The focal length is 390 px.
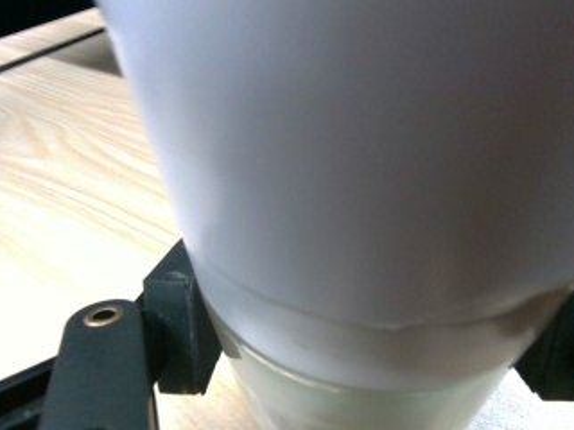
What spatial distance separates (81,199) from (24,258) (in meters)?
0.046

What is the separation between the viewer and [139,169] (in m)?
0.267

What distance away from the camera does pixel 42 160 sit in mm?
288

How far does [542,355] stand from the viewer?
0.227 ft

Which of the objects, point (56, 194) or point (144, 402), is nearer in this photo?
point (144, 402)

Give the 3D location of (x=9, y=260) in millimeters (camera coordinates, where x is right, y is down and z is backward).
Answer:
(-147, 24, -219)

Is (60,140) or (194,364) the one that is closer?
(194,364)

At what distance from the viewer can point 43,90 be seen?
374mm

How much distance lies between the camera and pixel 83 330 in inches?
2.65

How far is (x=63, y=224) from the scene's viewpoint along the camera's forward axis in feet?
0.772

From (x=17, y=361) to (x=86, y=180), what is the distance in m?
0.124

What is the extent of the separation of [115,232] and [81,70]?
0.845 feet

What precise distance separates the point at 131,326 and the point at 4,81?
0.436m

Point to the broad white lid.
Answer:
(390, 153)

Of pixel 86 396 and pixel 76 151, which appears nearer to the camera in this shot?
pixel 86 396

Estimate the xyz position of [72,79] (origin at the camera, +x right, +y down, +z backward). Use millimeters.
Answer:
(-203, -129, -387)

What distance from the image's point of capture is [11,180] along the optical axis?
0.898 feet

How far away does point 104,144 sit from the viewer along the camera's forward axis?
0.294 metres

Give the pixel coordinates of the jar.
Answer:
(363, 377)
